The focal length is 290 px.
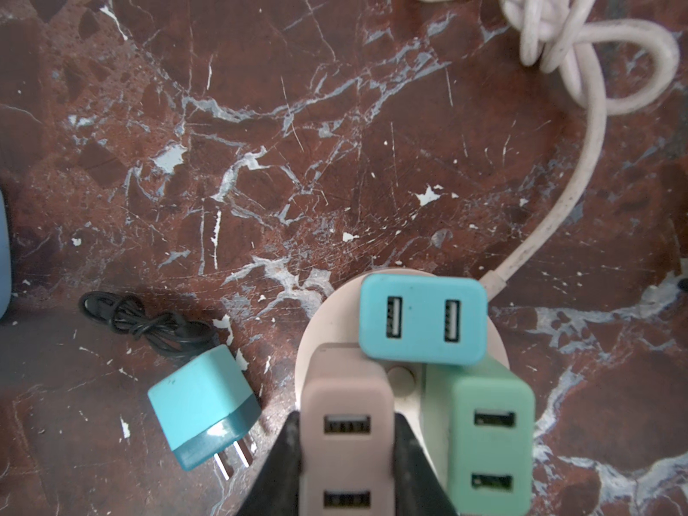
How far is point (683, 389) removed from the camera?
15.3cm

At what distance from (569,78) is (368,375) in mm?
168

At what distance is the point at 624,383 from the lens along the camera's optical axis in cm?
15.5

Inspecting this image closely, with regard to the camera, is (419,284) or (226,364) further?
(226,364)

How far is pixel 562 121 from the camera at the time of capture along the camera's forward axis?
16.1 centimetres

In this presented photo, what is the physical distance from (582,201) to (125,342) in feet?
0.91

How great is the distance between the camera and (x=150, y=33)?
183 millimetres

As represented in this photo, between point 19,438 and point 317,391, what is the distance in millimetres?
239

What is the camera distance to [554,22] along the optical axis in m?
0.14

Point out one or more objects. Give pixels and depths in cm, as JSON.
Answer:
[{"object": "pink cube adapter", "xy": [347, 403], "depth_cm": 7.8}]

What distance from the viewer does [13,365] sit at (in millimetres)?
185

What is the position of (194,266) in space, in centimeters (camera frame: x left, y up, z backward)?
(9.1, -0.5, -17.7)

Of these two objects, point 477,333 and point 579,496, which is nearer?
point 477,333

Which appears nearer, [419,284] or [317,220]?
[419,284]

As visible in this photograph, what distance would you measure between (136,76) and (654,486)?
0.37 meters

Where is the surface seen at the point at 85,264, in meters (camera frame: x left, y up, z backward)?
(0.163, -0.004, -0.183)

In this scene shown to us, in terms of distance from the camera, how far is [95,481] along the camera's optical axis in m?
0.18

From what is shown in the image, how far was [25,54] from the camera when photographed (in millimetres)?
190
